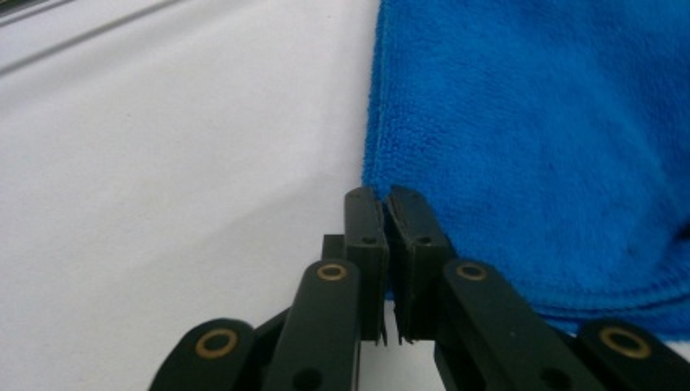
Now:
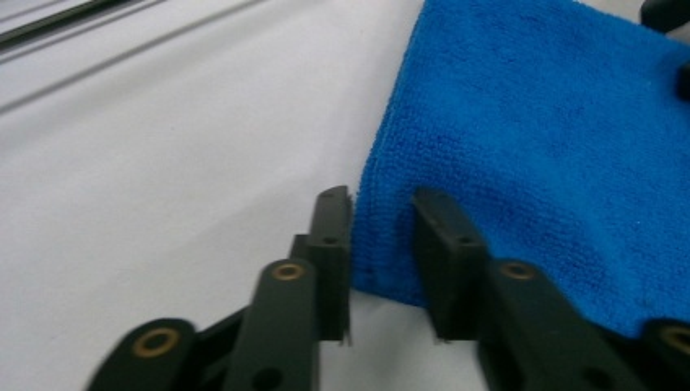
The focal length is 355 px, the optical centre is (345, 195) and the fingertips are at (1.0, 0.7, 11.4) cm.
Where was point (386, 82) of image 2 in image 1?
[363, 76]
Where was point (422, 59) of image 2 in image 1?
[399, 53]
